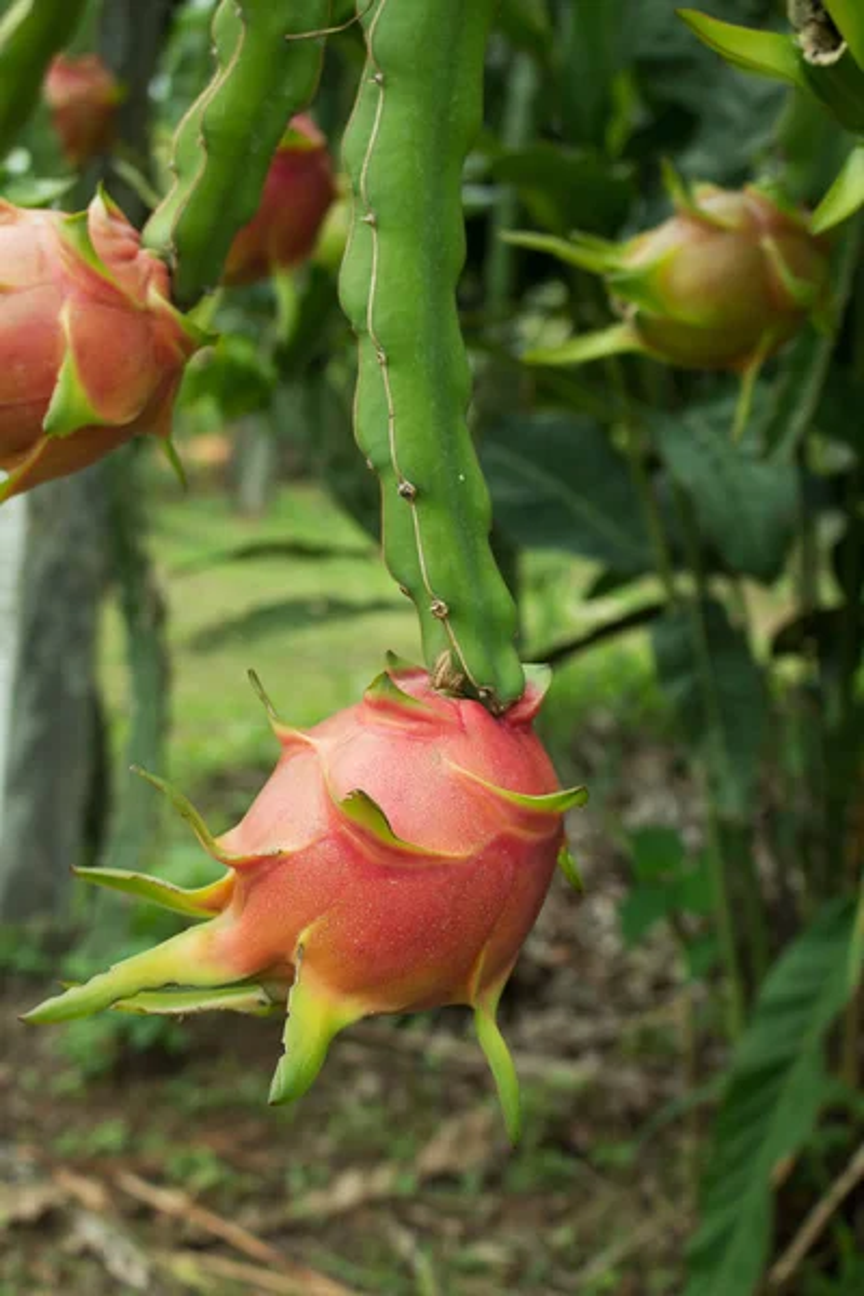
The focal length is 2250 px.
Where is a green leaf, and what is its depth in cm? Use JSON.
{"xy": [713, 698], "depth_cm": 131.3}
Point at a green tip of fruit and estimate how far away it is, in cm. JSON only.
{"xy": [500, 1070], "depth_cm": 69.0}
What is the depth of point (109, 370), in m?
0.738
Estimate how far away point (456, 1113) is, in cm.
182.6
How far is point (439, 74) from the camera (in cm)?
74.3
